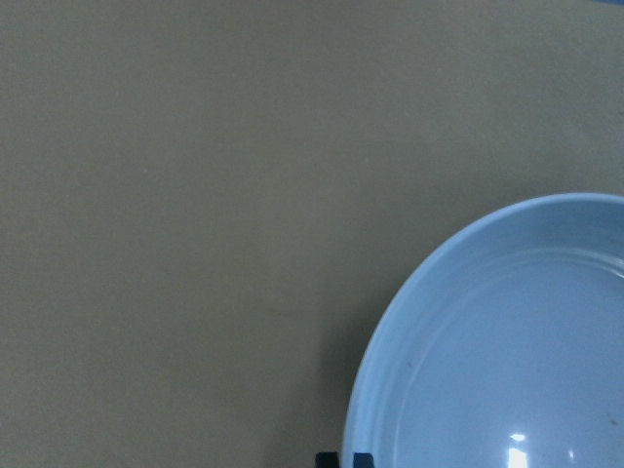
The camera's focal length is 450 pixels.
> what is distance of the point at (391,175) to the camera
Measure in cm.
Approximately 18.7 cm.
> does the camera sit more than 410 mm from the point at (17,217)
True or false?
False.
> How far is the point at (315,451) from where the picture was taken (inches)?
Approximately 6.8 in.
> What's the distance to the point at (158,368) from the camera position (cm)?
Approximately 16.7 cm.
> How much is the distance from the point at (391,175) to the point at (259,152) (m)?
Approximately 0.054 m.
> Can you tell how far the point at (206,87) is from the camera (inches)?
Approximately 7.1 in.
